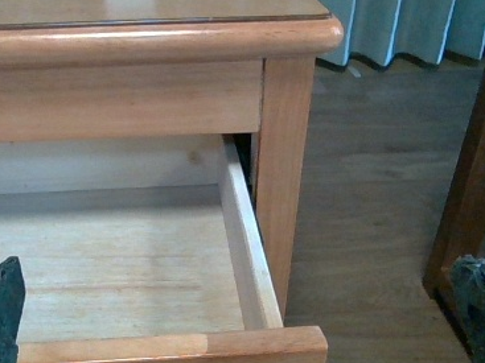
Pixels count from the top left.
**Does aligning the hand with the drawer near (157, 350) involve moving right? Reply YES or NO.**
NO

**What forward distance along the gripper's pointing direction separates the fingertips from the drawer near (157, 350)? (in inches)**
3.3

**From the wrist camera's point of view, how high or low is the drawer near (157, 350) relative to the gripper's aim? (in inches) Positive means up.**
-4.9

